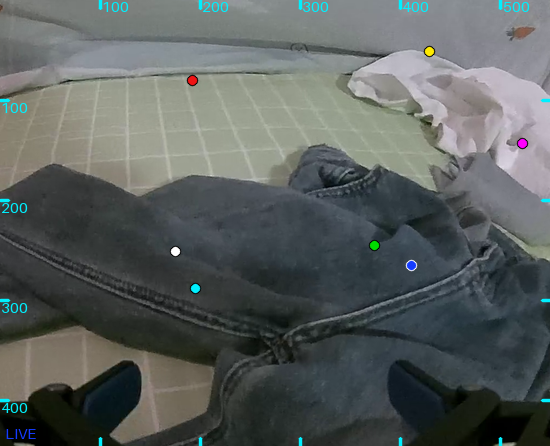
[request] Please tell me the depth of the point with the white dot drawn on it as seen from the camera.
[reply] about 26.3 cm
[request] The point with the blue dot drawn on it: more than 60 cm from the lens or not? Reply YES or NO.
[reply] NO
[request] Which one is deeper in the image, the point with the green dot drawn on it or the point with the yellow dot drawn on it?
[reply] the point with the yellow dot drawn on it
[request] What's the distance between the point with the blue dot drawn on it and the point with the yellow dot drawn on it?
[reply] about 53.1 cm
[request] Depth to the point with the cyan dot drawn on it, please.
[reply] about 24.6 cm
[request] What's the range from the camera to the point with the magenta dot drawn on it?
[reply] about 50.1 cm
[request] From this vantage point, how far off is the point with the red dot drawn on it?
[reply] about 51.5 cm
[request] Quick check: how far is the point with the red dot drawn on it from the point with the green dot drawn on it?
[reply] about 37.6 cm
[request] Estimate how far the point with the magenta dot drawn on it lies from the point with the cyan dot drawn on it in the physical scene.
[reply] about 50.3 cm
